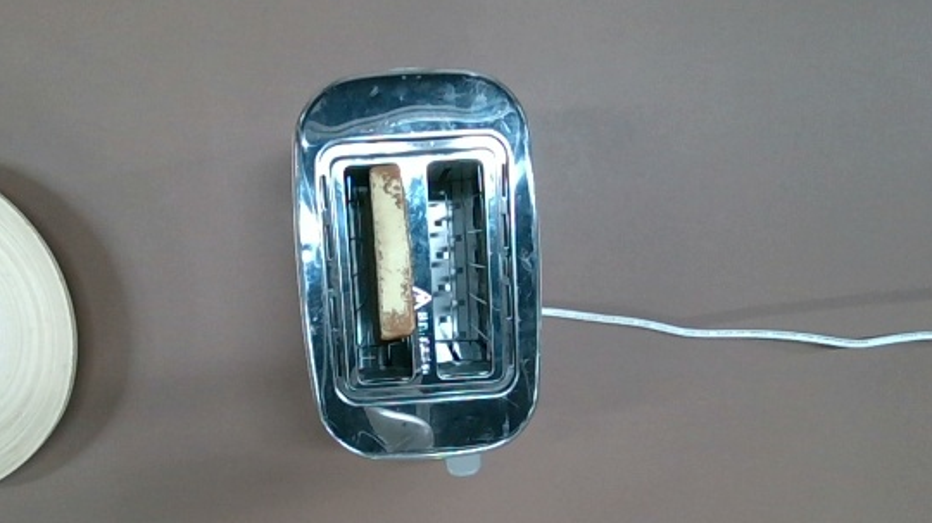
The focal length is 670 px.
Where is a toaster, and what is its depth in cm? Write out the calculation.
Position in the image: (416, 218)
Opposite edges: (412, 71), (423, 457)
Apparent size = sqrt((423 - 412)**2 + (457 - 71)**2) = 386 px
Actual size ~ 24.5 cm
Distance from the camera = focal length * actual size / apparent size = 670 * 24.5 / 386 = 42.5 cm
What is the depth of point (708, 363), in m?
0.622
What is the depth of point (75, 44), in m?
0.569
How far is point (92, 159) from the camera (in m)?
0.585
